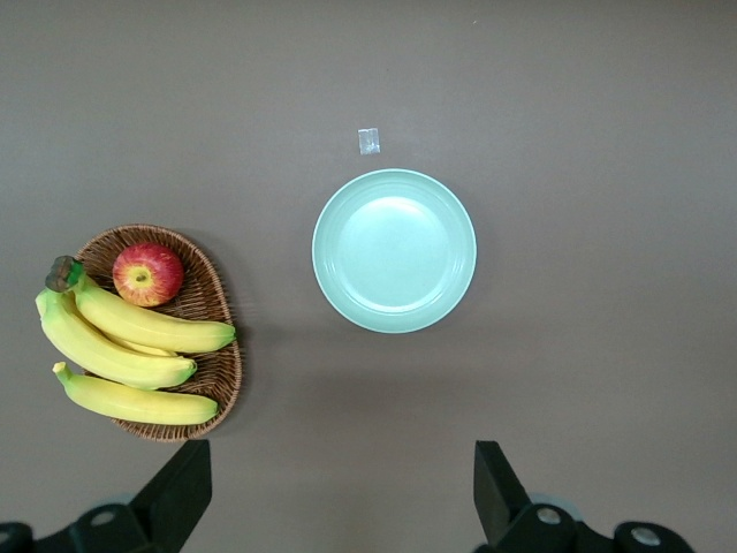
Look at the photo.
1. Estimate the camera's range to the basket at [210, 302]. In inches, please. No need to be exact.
22 in
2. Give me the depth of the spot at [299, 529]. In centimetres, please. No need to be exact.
61 cm
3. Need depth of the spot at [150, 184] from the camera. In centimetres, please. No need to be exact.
56 cm
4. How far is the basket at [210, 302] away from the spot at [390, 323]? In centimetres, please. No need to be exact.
23 cm
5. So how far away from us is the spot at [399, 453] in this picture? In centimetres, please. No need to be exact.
59 cm
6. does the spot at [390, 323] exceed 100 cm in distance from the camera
Nope
